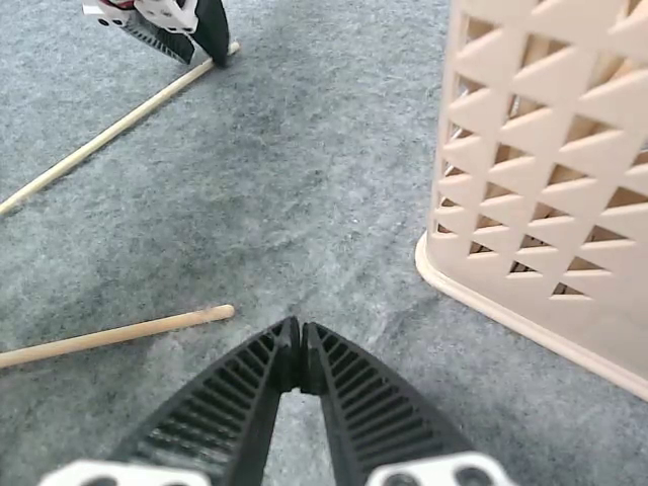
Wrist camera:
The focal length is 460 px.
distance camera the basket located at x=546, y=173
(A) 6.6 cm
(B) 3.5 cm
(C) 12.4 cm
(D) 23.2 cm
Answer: C
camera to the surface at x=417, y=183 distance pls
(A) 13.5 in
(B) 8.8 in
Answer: B
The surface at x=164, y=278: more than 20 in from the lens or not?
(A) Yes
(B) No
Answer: B
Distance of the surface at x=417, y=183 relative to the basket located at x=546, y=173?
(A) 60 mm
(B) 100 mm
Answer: B
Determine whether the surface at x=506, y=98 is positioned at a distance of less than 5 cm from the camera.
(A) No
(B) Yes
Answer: A
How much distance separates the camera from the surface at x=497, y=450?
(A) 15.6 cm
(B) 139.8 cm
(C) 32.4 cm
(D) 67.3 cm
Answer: A
